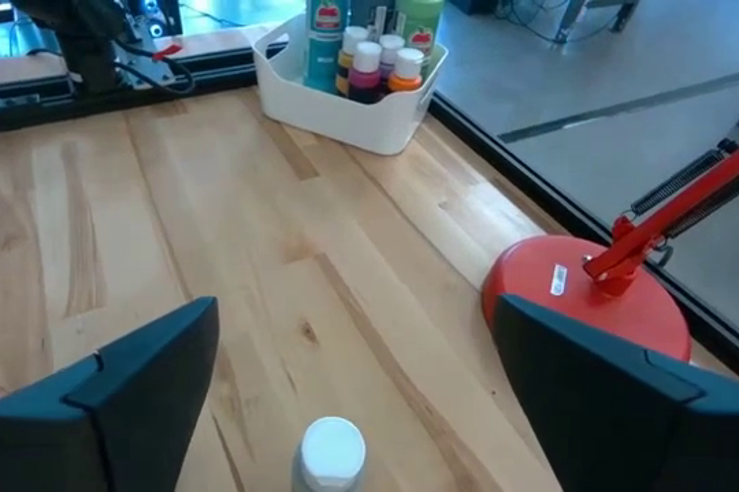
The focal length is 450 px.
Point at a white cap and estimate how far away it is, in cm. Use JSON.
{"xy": [334, 446], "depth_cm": 18.3}
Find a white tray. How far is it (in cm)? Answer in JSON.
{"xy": [374, 127], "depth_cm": 46.9}
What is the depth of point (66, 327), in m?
0.32
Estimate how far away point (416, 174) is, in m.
0.47
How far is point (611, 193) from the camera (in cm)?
183.7
